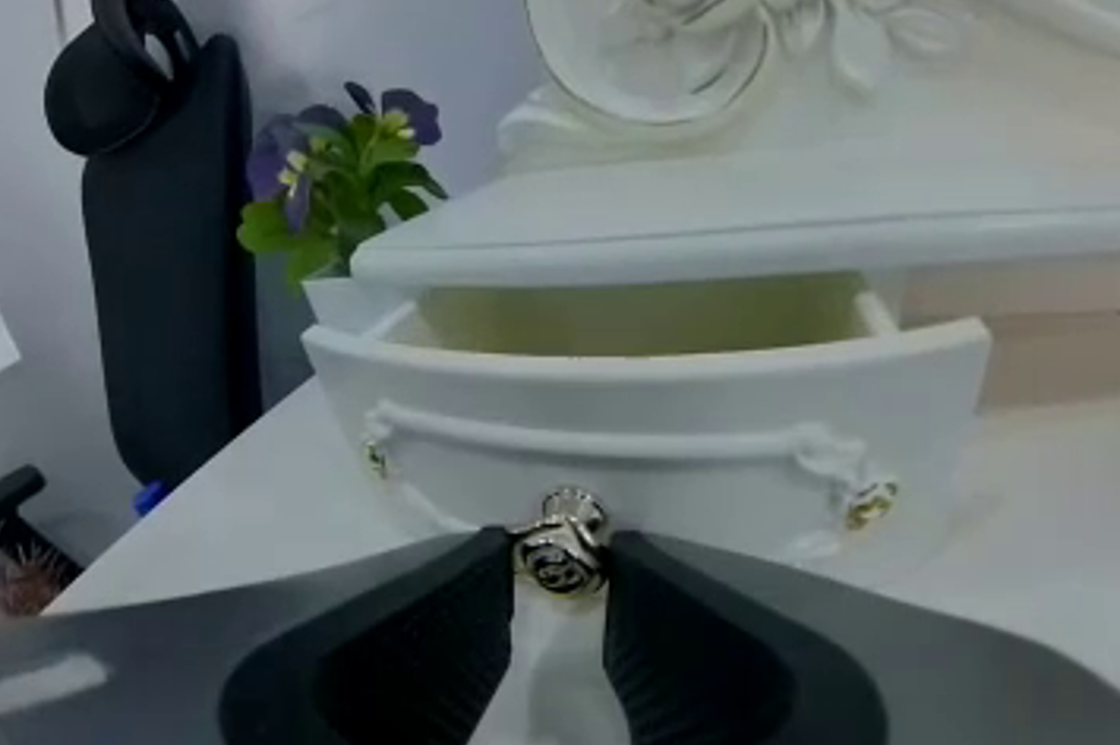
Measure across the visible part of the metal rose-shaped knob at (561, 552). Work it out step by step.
Actual span: about 2.1 cm
Endpoints: (561, 490), (561, 595)
Apparent span = 595 - 490 = 105 px
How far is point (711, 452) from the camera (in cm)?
8.1
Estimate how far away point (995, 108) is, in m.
0.165
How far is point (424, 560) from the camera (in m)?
0.068
